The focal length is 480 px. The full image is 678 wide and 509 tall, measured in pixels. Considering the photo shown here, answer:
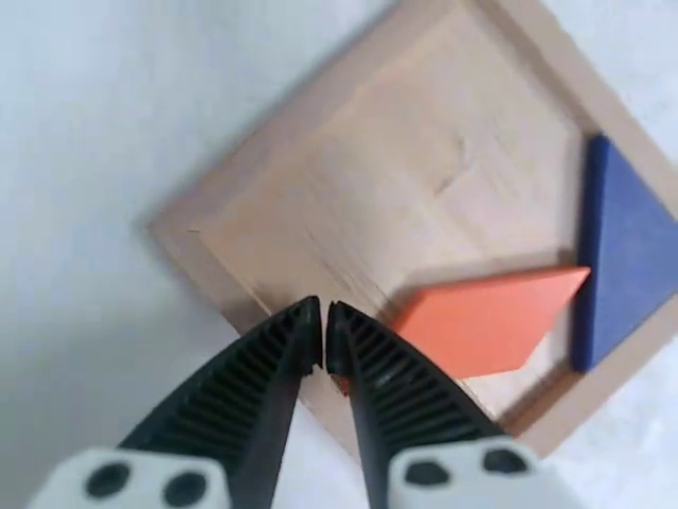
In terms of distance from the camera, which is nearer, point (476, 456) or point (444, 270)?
point (476, 456)

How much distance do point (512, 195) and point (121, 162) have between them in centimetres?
11.6

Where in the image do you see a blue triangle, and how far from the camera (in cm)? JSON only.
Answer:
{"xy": [625, 265], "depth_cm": 14.1}

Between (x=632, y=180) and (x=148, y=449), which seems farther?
(x=632, y=180)

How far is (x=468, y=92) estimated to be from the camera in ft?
0.480

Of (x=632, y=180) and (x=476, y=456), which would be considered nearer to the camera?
(x=476, y=456)

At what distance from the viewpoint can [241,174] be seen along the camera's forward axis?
141 millimetres

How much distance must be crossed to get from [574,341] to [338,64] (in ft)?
0.363

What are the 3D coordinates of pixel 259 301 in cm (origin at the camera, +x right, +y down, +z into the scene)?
(-2.1, 1.6, 13.8)

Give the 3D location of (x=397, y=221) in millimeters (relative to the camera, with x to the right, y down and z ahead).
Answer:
(19, -8, 143)

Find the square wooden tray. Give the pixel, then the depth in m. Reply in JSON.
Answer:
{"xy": [318, 181], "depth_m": 0.142}

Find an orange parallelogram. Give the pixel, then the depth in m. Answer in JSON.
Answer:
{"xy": [481, 318], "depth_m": 0.142}

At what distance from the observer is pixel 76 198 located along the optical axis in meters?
0.138

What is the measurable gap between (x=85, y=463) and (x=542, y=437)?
0.123 meters

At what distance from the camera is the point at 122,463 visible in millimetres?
76

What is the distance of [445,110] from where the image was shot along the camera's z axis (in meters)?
0.146

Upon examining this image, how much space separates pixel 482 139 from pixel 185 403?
110mm

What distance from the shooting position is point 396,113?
14.5 centimetres

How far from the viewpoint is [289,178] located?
0.142 metres

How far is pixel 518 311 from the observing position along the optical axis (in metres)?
0.143
